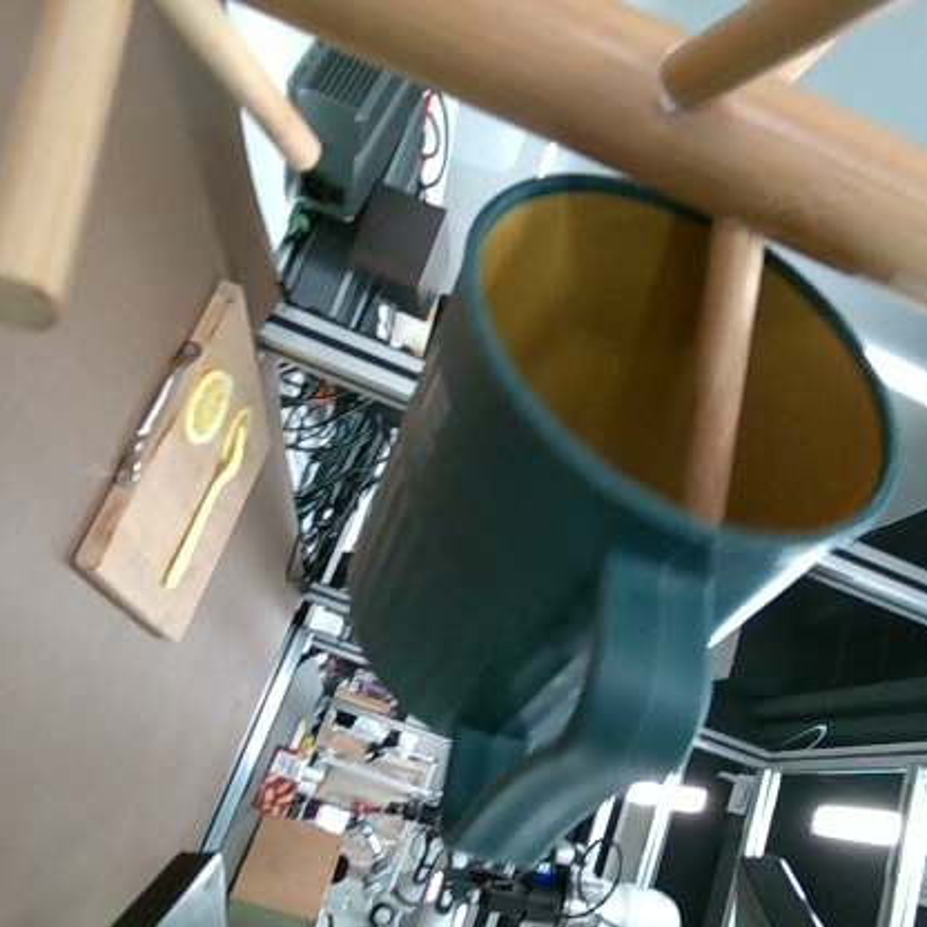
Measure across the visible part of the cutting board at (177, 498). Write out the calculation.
True span ≈ 24.4 cm
Endpoints: (123, 607), (253, 345)
Span in pixels = sqrt((253 - 123)^2 + (607 - 345)^2) = 292 px
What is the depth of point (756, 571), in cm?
13.7
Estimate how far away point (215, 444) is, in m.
0.736
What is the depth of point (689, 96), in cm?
13.6
